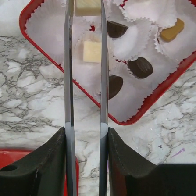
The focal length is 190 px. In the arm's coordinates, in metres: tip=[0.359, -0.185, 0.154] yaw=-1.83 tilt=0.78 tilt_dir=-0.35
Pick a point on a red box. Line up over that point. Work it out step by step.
Red box: at (165, 84)
Where the gripper would land: (82, 111)
Gap right in the picture ≈ 0.105 m
Gap up in the picture ≈ 0.039 m
Picture right, in the arm's axes = (cos(yaw), sin(yaw)) = (cos(-1.83), sin(-1.83)) = (-0.256, -0.967)
Picture up, in the arm's axes = (-sin(yaw), cos(yaw)) = (0.967, -0.256)
Move = gap right × picture right + gap up × picture up = 0.105 × (-0.256, -0.967) + 0.039 × (0.967, -0.256) = (0.011, -0.112) m
Goal = tip + move = (0.359, -0.185) + (0.011, -0.112) = (0.370, -0.297) m
Distance to move = √(0.011² + (-0.112)²) = 0.113 m
Already lined up (within 0.02 m)? 0.113 ≥ 0.02, so no
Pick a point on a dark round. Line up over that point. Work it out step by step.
Dark round: at (140, 67)
Where the gripper would land: (82, 111)
Gap right in the picture ≈ 0.079 m
Gap up in the picture ≈ 0.063 m
Picture right, in the arm's axes = (cos(yaw), sin(yaw)) = (cos(-1.83), sin(-1.83)) = (-0.256, -0.967)
Picture up, in the arm's axes = (-sin(yaw), cos(yaw)) = (0.967, -0.256)
Move = gap right × picture right + gap up × picture up = 0.079 × (-0.256, -0.967) + 0.063 × (0.967, -0.256) = (0.041, -0.093) m
Goal = tip + move = (0.359, -0.185) + (0.041, -0.093) = (0.400, -0.278) m
Distance to move = √(0.041² + (-0.093)²) = 0.102 m
Already lined up (within 0.02 m)? 0.102 ≥ 0.02, so no
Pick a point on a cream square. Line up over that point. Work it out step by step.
Cream square: at (91, 52)
Where the gripper would land: (82, 111)
Gap right in the picture ≈ 0.012 m
Gap up in the picture ≈ 0.083 m
Picture right, in the arm's axes = (cos(yaw), sin(yaw)) = (cos(-1.83), sin(-1.83)) = (-0.256, -0.967)
Picture up, in the arm's axes = (-sin(yaw), cos(yaw)) = (0.967, -0.256)
Move = gap right × picture right + gap up × picture up = 0.012 × (-0.256, -0.967) + 0.083 × (0.967, -0.256) = (0.077, -0.033) m
Goal = tip + move = (0.359, -0.185) + (0.077, -0.033) = (0.436, -0.218) m
Distance to move = √(0.077² + (-0.033)²) = 0.084 m
Already lined up (within 0.02 m)? 0.084 ≥ 0.02, so no
